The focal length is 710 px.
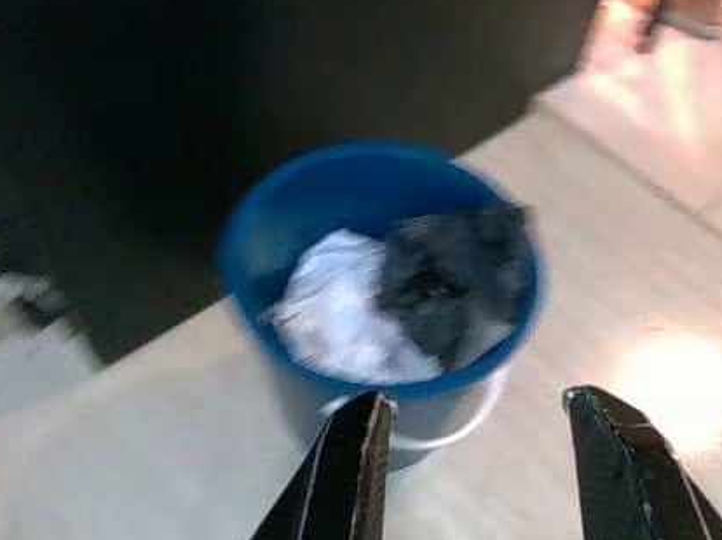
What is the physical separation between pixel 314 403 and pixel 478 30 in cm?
54.5

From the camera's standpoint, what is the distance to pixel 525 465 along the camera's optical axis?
83.7 centimetres

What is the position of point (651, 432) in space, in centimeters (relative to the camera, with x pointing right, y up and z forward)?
(3.7, -2.1, 8.7)

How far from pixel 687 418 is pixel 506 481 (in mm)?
262

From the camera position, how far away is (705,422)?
0.88 meters

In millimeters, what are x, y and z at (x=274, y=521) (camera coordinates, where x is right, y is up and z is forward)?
(-10, -28, 80)

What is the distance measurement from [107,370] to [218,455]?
0.593 feet

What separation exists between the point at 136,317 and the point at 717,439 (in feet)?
2.41

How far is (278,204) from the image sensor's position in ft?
2.42

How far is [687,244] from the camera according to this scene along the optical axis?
1.05m

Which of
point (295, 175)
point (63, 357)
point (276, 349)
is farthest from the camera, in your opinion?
point (63, 357)

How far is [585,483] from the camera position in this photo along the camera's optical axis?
0.327 feet

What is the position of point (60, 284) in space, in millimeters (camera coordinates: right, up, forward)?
(-300, -16, 745)

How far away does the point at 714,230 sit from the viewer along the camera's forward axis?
107.4 cm

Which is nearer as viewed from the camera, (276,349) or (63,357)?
(276,349)

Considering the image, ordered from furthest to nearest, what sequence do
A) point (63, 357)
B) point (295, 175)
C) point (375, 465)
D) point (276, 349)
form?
point (63, 357) → point (295, 175) → point (276, 349) → point (375, 465)

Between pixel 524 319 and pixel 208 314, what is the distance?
0.47 m

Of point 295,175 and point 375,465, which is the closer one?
point 375,465

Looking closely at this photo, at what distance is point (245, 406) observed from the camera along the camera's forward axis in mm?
878

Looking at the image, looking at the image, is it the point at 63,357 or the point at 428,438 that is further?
the point at 63,357

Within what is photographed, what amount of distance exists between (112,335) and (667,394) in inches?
27.47

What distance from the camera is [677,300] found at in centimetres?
98.9

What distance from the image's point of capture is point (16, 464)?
0.83 meters
